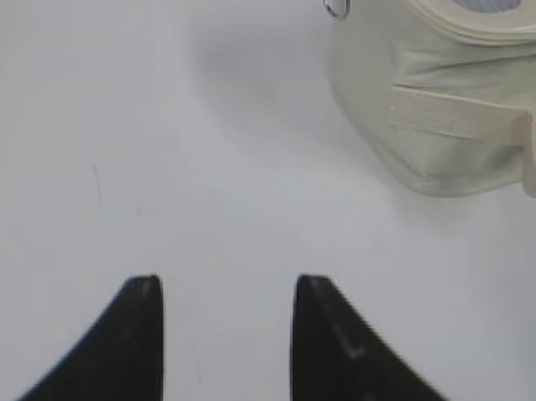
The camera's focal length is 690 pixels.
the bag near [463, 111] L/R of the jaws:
right
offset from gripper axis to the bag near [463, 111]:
right 14 cm, then down 5 cm
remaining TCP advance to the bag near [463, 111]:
27 cm
